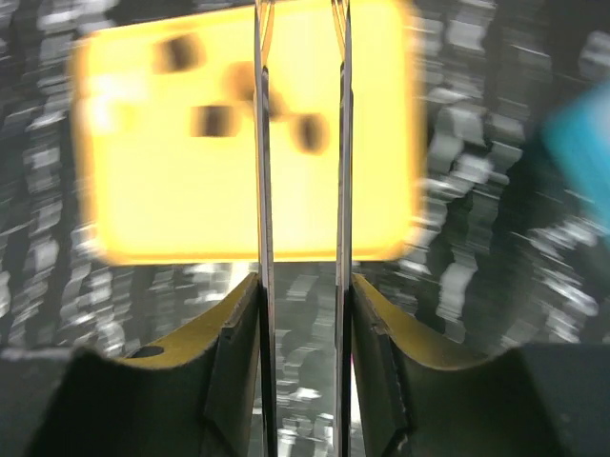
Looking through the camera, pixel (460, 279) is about 317 mm away.
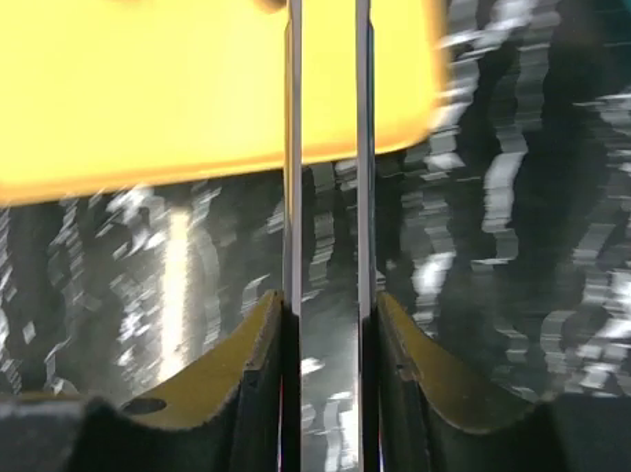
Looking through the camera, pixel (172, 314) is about 353 mm away.
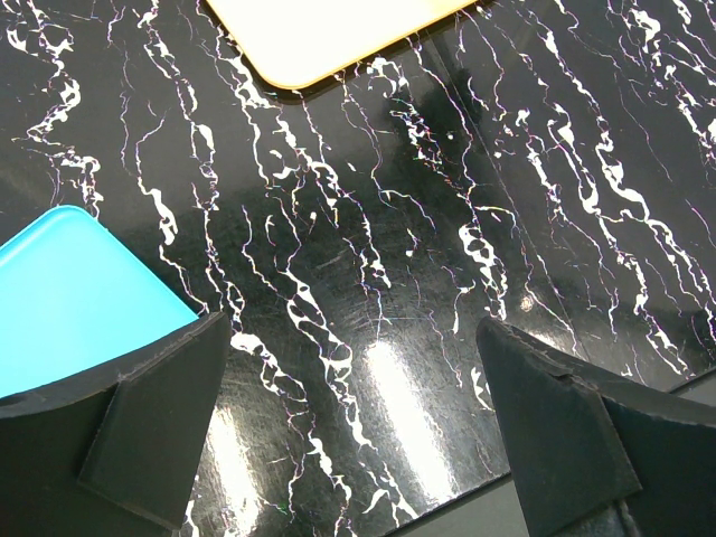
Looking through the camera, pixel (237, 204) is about 377 mm away.
